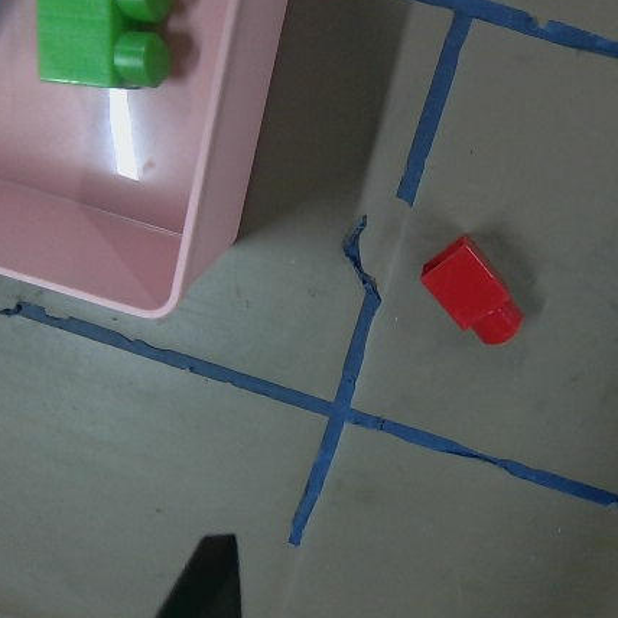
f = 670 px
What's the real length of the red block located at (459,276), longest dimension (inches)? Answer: 2.3 inches
